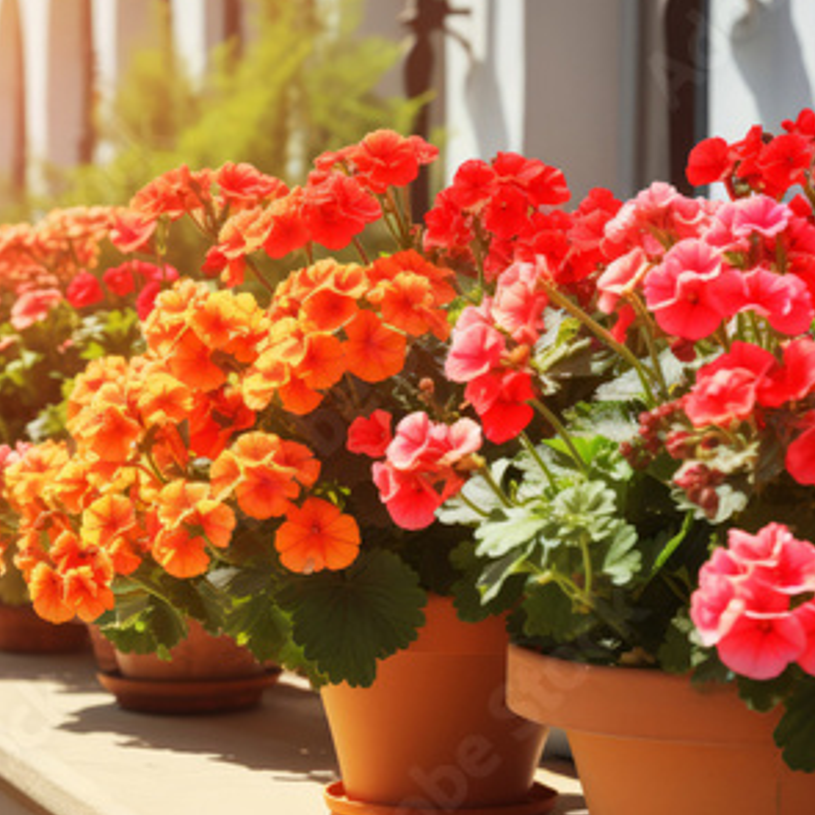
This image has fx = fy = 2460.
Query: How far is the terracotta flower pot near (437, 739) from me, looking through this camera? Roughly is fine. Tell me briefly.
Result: Measured from the camera, the terracotta flower pot near (437, 739) is 1.5 m away.
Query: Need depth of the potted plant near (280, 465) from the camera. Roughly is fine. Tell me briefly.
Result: The distance from the camera to the potted plant near (280, 465) is 1.4 m.
